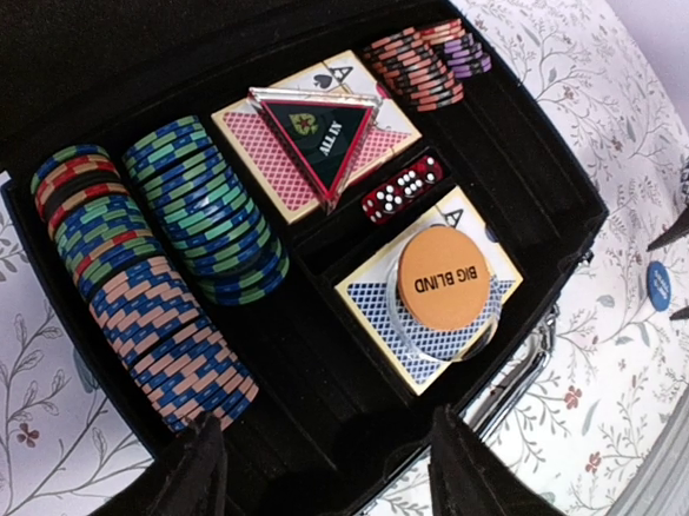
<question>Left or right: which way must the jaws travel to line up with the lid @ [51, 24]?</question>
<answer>left</answer>
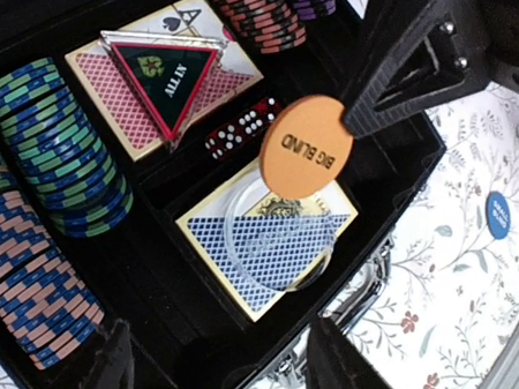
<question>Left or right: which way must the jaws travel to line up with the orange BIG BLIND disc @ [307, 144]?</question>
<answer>right</answer>
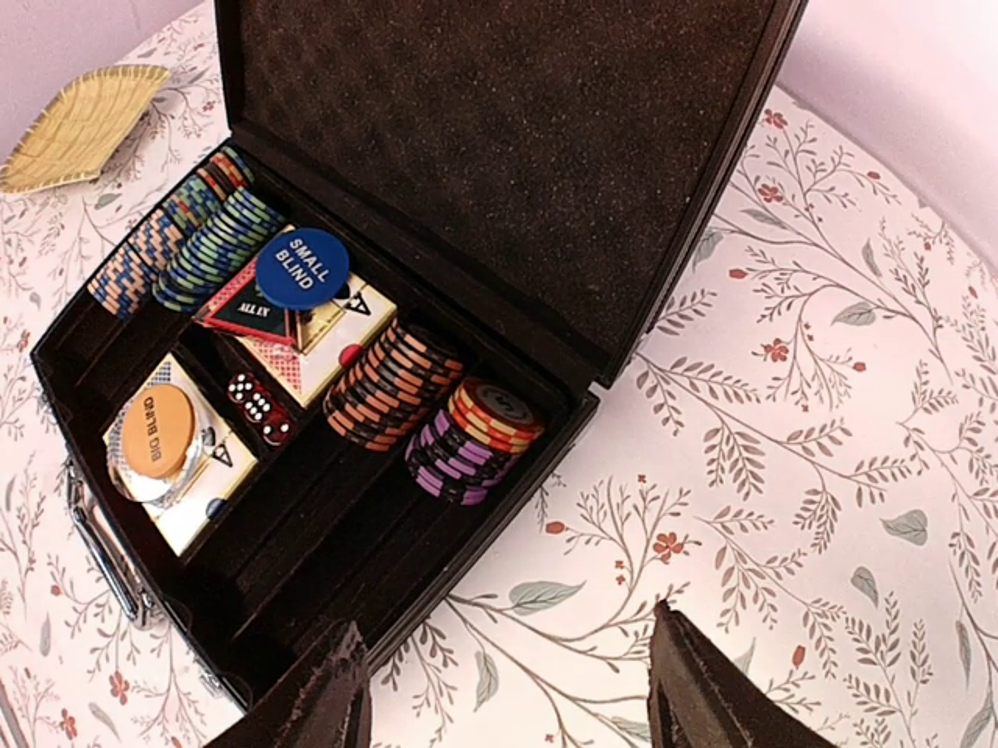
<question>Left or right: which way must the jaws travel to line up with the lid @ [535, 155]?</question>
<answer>right</answer>
